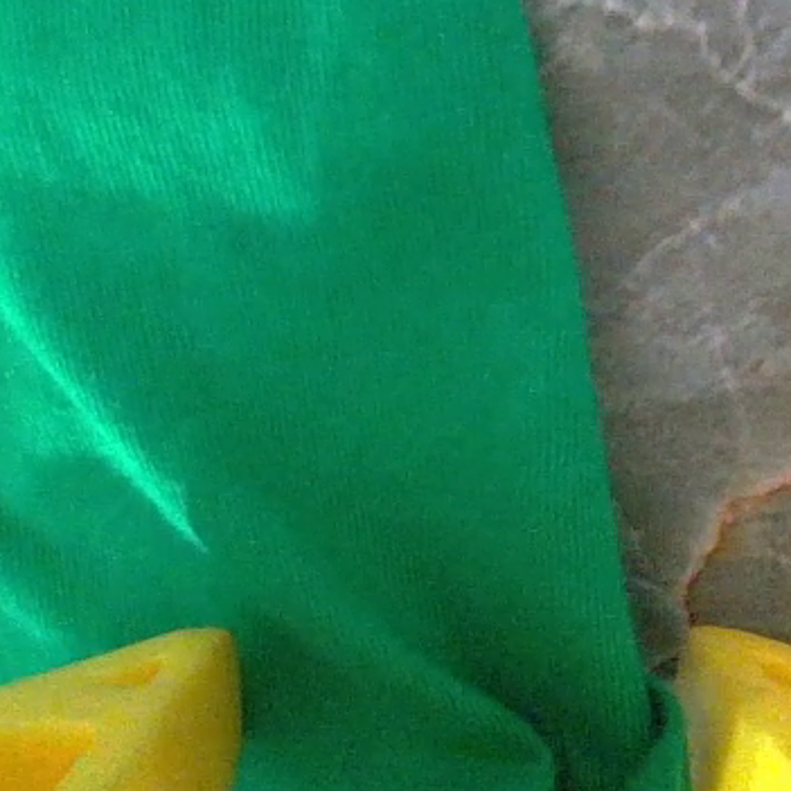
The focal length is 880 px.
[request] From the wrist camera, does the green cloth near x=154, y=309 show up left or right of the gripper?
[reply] left
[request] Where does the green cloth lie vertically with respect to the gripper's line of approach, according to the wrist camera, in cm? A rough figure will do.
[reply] 4 up
